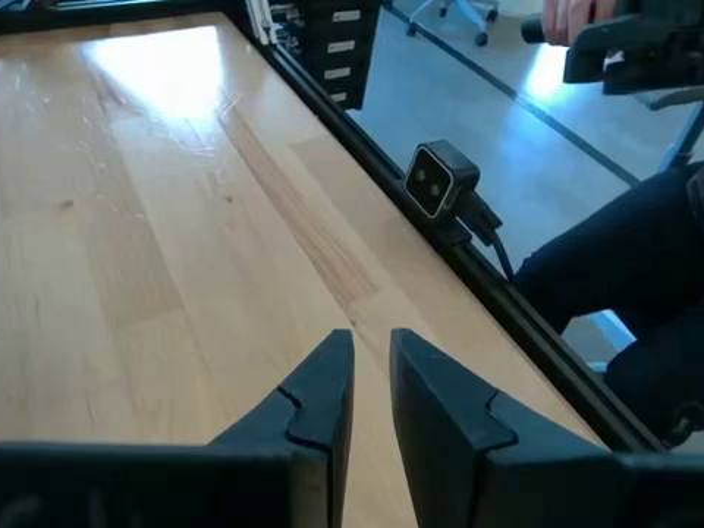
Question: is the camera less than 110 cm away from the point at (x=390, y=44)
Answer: no

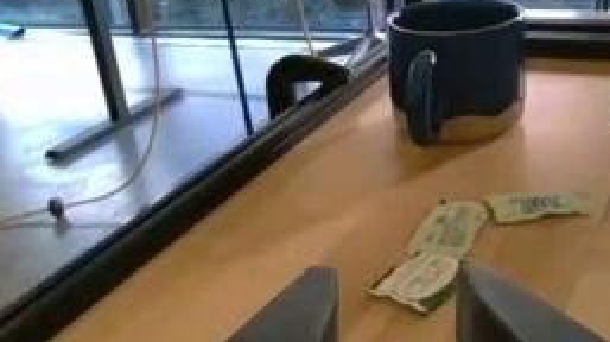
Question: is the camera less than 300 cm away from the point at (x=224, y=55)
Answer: no

